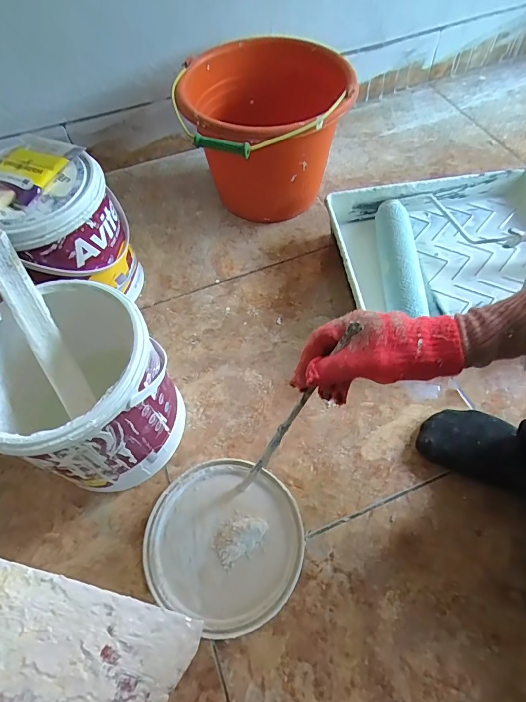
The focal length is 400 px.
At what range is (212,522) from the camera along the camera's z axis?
0.47m

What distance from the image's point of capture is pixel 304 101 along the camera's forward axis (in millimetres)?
684

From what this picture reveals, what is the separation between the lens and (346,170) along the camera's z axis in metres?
0.78

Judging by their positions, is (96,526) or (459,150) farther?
(459,150)

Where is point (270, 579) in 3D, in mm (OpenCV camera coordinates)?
(8, 246, 427)

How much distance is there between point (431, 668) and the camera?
0.39 meters

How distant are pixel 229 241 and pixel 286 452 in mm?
388

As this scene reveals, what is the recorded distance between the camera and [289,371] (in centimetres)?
56.5

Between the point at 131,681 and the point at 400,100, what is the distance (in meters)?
1.09

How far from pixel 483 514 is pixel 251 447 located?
28.2cm

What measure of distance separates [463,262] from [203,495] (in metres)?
0.52

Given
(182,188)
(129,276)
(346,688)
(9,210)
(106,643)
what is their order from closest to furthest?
(106,643) → (346,688) → (9,210) → (129,276) → (182,188)

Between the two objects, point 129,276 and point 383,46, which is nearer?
point 129,276

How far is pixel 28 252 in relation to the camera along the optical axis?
477 millimetres

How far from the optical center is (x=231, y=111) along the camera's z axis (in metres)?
0.71

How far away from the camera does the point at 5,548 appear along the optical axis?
46.4cm

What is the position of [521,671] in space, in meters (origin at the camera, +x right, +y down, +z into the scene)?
(0.253, 0.314, 0.387)

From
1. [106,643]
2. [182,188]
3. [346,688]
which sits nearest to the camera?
[106,643]

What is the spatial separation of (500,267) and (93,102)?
2.445ft

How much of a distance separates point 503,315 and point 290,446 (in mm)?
288

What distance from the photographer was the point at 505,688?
381 millimetres

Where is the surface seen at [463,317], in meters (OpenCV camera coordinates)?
(0.171, -0.028, 0.337)

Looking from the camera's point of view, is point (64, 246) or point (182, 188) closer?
point (64, 246)
